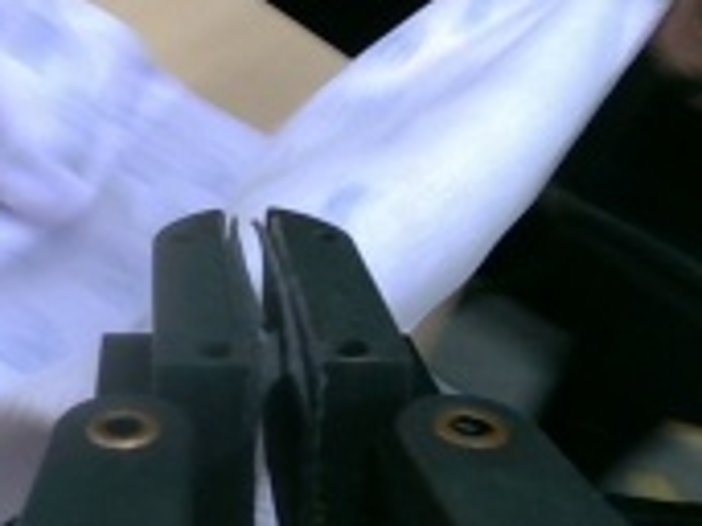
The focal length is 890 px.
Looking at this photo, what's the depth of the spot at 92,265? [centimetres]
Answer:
It's 34 centimetres away.
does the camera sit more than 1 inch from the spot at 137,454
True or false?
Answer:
True.
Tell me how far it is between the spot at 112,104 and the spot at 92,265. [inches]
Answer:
Around 4 inches.
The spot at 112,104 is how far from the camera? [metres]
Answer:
I'd estimate 0.40 metres.
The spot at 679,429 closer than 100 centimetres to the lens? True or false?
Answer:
True.
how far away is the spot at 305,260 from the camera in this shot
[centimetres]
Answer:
Approximately 10 centimetres.
